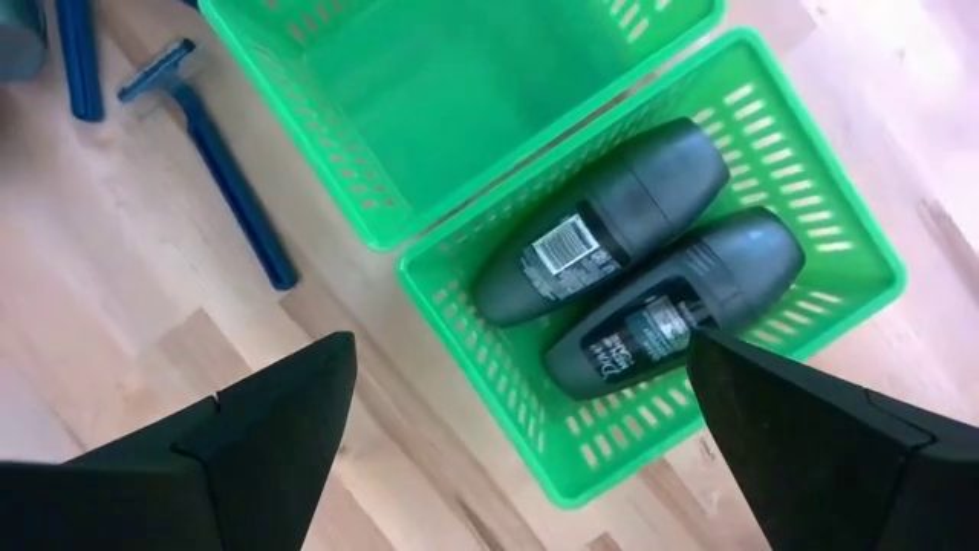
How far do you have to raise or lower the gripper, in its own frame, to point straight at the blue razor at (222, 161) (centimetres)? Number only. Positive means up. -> 2.5
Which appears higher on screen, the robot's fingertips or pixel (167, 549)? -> the robot's fingertips
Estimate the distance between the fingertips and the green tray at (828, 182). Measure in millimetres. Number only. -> 139
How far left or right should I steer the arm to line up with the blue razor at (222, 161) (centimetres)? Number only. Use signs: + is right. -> -13.1
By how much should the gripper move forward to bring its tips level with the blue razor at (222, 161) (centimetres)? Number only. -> 13.0
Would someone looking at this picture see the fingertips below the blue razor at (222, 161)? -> yes
